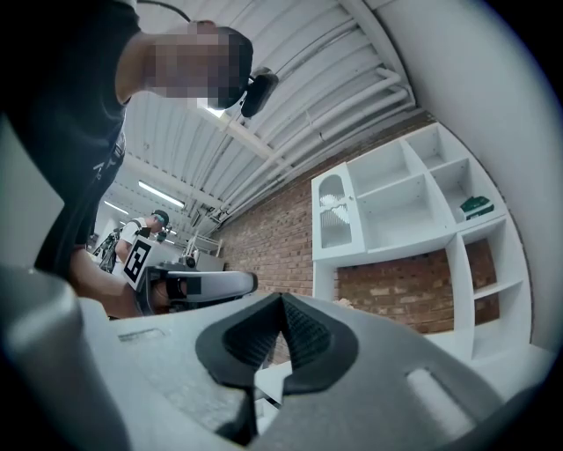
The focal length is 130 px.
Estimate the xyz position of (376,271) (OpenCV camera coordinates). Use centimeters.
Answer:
(62.5, 32.6, 74.5)

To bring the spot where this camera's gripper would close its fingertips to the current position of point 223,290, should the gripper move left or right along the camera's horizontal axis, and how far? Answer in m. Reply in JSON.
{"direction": "left", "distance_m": 0.062}

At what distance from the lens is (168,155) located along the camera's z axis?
6.847ft

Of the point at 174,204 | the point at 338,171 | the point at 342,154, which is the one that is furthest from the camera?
the point at 174,204

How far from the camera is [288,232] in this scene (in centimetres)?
158.8

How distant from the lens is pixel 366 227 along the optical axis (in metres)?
0.706

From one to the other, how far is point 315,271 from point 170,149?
3.205 meters

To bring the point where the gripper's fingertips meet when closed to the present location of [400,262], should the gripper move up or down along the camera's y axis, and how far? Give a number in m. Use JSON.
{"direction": "down", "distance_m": 0.200}

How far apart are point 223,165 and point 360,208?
8.156ft

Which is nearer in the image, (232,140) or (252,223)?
(232,140)

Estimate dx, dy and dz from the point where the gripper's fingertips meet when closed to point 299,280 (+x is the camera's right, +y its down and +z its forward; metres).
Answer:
(0.174, 0.493, 1.080)

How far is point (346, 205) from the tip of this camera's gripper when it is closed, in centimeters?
77.2

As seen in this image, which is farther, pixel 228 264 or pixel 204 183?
pixel 204 183

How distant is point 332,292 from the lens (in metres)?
0.837

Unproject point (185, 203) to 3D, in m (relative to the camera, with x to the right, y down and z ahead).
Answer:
(-2.460, -0.498, 2.930)

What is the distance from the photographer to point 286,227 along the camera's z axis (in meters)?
1.657

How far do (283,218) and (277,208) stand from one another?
0.972ft

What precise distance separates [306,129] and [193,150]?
2.090 metres

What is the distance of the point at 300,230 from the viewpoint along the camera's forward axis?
4.768 ft

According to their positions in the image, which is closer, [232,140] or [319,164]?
[319,164]

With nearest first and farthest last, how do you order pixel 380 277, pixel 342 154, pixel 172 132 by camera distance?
pixel 380 277 → pixel 342 154 → pixel 172 132

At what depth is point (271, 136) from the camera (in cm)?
175.9

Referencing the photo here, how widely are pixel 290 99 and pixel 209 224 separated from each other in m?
3.885

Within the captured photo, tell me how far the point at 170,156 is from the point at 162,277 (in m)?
3.290

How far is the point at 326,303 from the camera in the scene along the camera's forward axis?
90mm

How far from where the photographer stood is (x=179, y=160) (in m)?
2.229

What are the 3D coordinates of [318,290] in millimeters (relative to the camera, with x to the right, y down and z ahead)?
(220, 402, 725)
